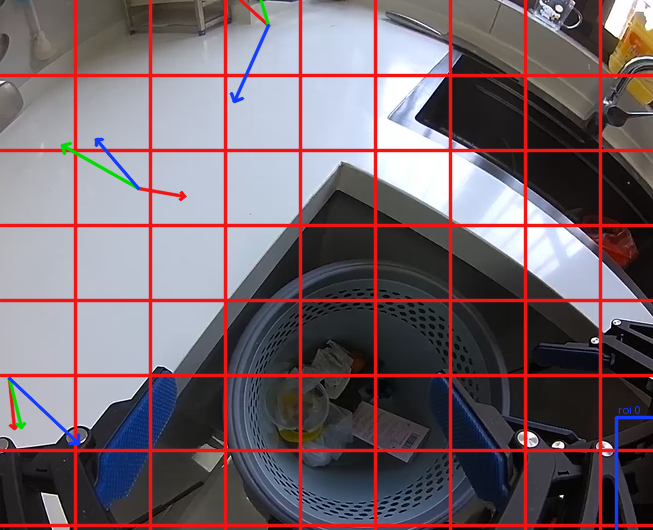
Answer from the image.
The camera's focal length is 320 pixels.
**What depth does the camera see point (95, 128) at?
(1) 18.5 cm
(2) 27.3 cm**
2

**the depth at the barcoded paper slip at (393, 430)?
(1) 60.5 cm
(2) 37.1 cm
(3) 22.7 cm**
2

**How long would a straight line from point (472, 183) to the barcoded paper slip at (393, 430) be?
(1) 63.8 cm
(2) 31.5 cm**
2

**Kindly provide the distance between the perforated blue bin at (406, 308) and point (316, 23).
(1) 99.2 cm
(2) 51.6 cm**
2

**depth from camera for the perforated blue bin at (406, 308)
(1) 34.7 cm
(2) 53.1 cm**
1

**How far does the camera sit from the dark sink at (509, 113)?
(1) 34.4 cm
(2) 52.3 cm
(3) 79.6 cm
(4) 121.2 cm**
2

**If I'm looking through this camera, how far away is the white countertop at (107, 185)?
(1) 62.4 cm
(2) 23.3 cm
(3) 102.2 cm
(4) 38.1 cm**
2

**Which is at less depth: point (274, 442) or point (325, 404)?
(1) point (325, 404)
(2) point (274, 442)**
2

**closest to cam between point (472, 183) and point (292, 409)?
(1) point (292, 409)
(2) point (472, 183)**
2

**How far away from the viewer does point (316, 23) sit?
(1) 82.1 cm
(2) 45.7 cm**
2

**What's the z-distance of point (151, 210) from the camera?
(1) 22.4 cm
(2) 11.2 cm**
1

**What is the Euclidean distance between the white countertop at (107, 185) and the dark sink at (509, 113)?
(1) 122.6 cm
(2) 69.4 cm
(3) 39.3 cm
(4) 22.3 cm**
2

